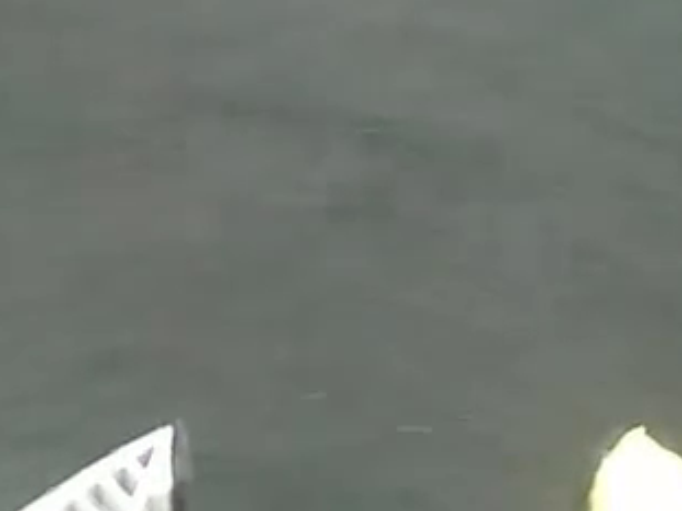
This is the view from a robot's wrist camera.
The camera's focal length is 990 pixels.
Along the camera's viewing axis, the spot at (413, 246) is nineteen centimetres out.
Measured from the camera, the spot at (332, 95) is twenty centimetres away.
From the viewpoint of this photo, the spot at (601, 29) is twenty-one centimetres away.
